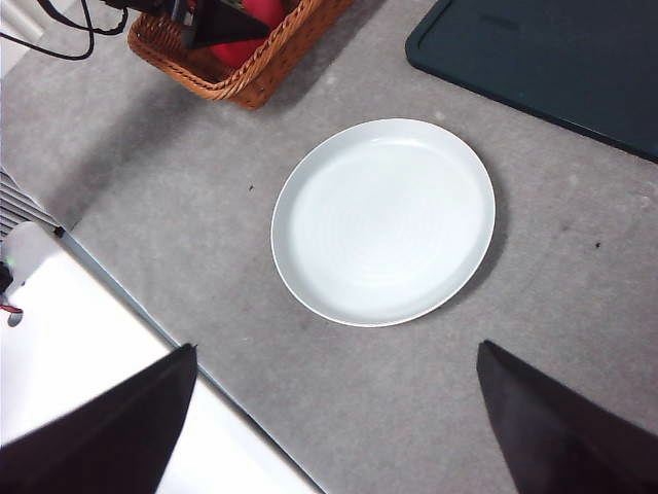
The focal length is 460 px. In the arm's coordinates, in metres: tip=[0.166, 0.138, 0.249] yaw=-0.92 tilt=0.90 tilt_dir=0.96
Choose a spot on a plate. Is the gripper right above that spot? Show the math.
Plate: at (382, 220)
Spot straight below the gripper: (453, 436)
Gap right in the picture ≈ -0.039 m
Gap up in the picture ≈ 0.167 m
Picture right, in the arm's axes = (cos(yaw), sin(yaw)) = (cos(-0.92), sin(-0.92)) = (0.606, -0.796)
Picture up, in the arm's axes = (-sin(yaw), cos(yaw)) = (0.796, 0.606)
Move = gap right × picture right + gap up × picture up = -0.039 × (0.606, -0.796) + 0.167 × (0.796, 0.606) = (0.109, 0.132) m
Goal = tip + move = (0.166, 0.138) + (0.109, 0.132) = (0.275, 0.270) m
Length of the move = √(0.109² + 0.132²) = 0.171 m
Lined up (within 0.02 m)? 0.171 ≥ 0.02, so no
